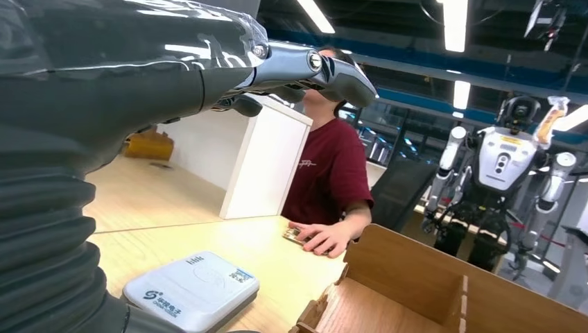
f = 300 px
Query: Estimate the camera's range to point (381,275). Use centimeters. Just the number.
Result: 27.5
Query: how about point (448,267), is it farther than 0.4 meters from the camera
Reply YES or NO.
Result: NO
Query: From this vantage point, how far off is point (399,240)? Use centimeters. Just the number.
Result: 26.3
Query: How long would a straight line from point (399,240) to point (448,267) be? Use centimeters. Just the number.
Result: 4.4
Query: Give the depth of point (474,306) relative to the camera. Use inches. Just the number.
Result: 9.3
